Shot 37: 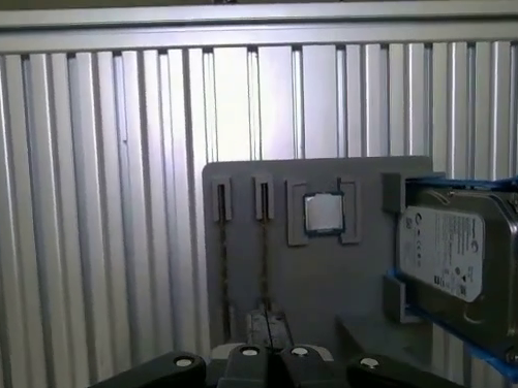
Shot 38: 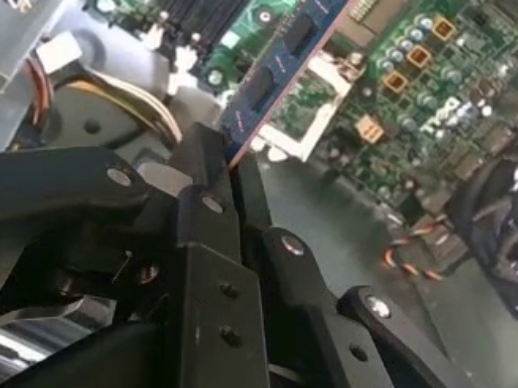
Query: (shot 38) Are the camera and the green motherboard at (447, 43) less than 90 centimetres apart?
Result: Yes.
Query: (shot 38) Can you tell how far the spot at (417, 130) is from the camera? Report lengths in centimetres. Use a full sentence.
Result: In camera coordinates, the spot at (417, 130) has a depth of 38.2 centimetres.
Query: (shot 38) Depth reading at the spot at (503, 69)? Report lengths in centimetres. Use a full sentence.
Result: The photo places the spot at (503, 69) at a depth of 36.7 centimetres.
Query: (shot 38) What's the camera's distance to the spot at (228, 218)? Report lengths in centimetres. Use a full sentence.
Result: The camera is separated from the spot at (228, 218) by 11.8 centimetres.
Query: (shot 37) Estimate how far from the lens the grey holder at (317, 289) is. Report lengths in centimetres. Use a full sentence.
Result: The grey holder at (317, 289) lies at roughly 36.9 centimetres from the camera.
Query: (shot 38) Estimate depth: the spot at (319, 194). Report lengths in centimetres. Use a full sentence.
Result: As far as I can tell, the spot at (319, 194) is 36.5 centimetres from the camera.
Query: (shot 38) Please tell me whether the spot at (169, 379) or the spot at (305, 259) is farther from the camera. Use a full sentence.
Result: Seen from the camera, of the spot at (169, 379) and the spot at (305, 259) the further one is the spot at (305, 259).
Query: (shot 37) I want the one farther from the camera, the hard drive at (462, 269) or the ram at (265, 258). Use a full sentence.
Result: As for the hard drive at (462, 269) and the ram at (265, 258), the farther away is the ram.
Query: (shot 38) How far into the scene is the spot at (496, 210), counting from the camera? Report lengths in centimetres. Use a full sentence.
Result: The spot at (496, 210) is at a depth of 32.2 centimetres.
